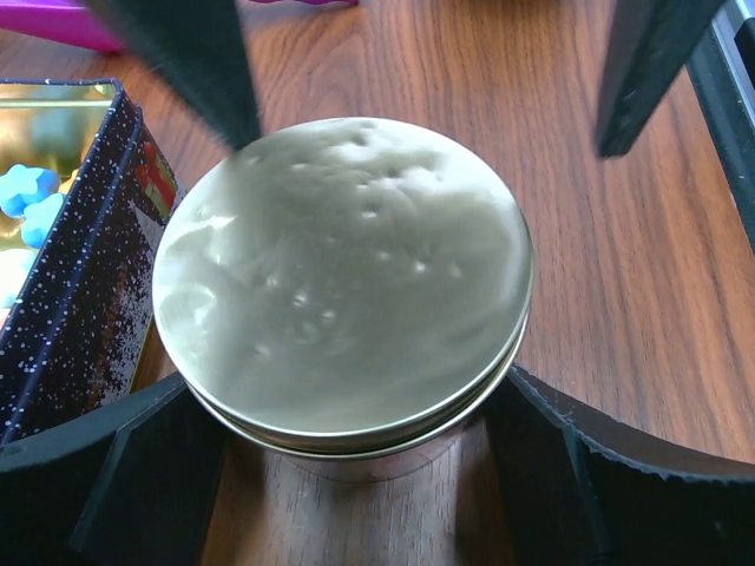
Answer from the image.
Between the dark-walled box and the lid, the more distant from the lens is the dark-walled box.
A grasp on the lid requires a jaw opening of about seventy-nine millimetres.
The scene depth at the round tin is ninety millimetres.
